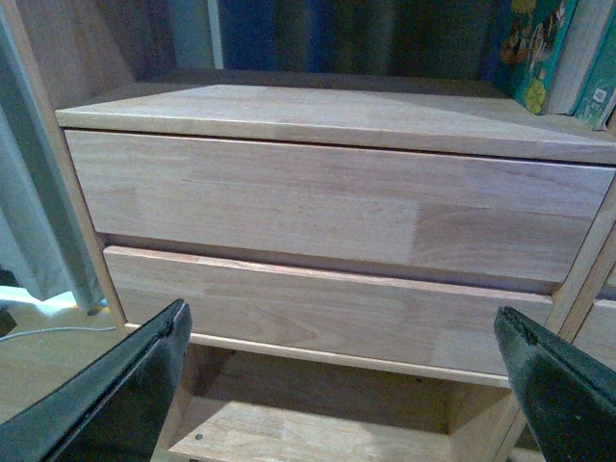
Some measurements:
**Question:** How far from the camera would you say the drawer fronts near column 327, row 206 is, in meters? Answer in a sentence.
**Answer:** From the viewpoint of this photo, the drawer fronts near column 327, row 206 is 0.399 meters away.

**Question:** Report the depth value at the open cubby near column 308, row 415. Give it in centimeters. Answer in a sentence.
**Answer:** Along the camera's viewing axis, the open cubby near column 308, row 415 is 78.8 centimeters out.

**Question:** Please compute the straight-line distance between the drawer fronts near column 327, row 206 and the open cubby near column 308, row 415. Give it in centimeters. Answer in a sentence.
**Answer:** The drawer fronts near column 327, row 206 and the open cubby near column 308, row 415 sit about 55.9 centimeters from each other.

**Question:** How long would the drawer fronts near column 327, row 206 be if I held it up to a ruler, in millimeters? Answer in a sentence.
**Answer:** Judging from the image, the drawer fronts near column 327, row 206 is about 538 millimeters long.

